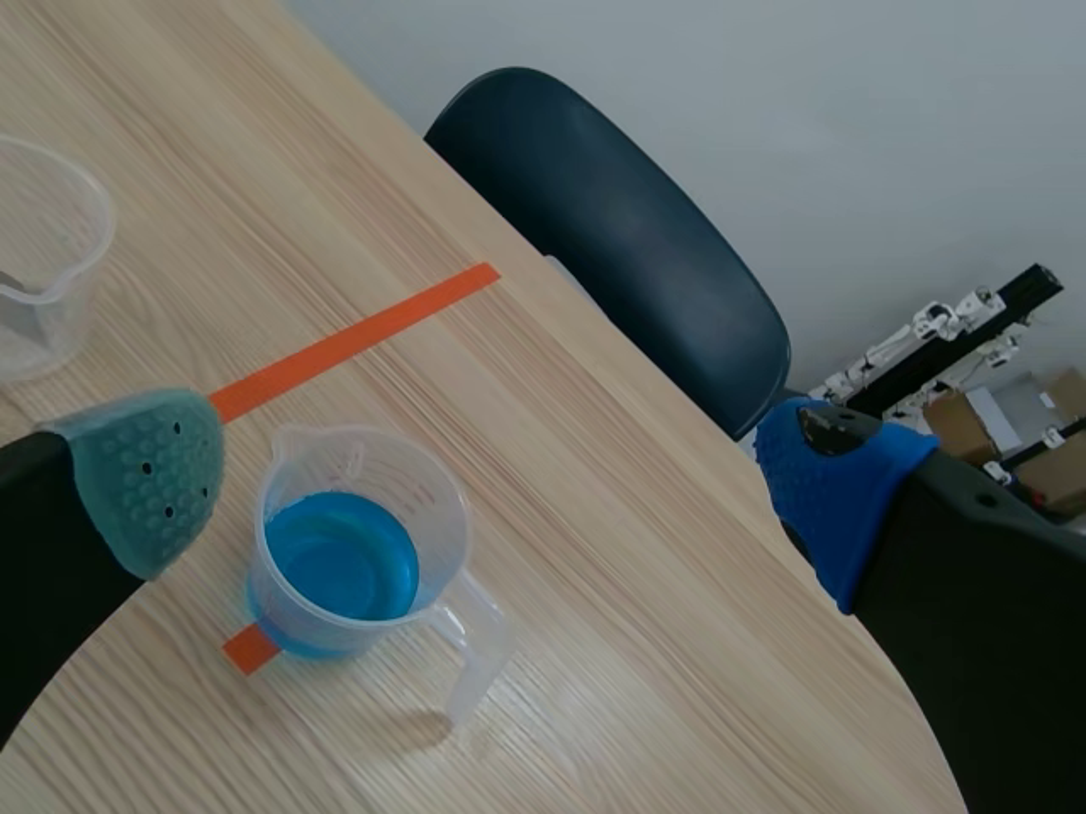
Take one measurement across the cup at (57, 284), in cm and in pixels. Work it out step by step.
Physical size ≈ 10.4 cm
Edge pixels: (57, 155), (57, 365)
Apparent size = 365 − 155 = 210 px
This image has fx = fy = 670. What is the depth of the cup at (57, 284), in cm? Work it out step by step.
Distance from the camera = focal length × physical size / apparent size = 670 × 10.4 / 210 = 33.2 cm
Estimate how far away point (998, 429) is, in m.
1.940
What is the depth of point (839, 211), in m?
1.420
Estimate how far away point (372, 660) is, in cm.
33.7
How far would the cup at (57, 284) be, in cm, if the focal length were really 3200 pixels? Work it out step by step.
Distance from the camera = focal length × physical size / apparent size = 3200 × 10.4 / 210 = 158.5 cm
